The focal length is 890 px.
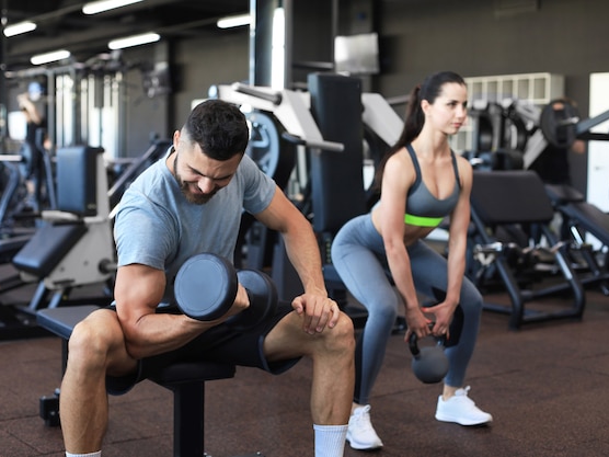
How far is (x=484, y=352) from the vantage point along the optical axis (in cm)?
405

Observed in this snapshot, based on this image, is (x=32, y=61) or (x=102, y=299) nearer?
(x=102, y=299)

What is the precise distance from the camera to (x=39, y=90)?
32.5 feet

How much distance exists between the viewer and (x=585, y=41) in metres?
8.85

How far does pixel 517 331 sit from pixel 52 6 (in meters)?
11.2

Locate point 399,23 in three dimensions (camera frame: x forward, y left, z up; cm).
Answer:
(1082, -116, 250)

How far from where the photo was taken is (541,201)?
5.05 m

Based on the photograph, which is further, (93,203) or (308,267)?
(93,203)

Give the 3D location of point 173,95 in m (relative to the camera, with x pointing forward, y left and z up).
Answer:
(14.46, 2.13, 2.16)

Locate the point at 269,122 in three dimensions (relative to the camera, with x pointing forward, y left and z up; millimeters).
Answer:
(4391, 171, 526)

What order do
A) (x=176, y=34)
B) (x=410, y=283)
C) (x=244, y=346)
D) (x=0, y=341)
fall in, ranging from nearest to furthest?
(x=244, y=346) → (x=410, y=283) → (x=0, y=341) → (x=176, y=34)

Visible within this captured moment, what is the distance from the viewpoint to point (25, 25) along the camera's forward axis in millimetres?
14994

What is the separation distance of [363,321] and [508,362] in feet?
2.23

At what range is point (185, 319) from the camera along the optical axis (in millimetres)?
1832

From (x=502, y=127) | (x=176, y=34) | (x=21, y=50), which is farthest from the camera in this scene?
(x=21, y=50)

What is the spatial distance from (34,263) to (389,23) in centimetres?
768

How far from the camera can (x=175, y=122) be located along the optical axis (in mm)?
14508

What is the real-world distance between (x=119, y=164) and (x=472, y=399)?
22.9 feet

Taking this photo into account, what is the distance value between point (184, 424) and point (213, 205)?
51 cm

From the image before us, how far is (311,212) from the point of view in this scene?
14.9ft

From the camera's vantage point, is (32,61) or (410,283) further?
(32,61)

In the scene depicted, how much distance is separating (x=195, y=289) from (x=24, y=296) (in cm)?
406

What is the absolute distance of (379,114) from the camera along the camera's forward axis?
14.6 ft
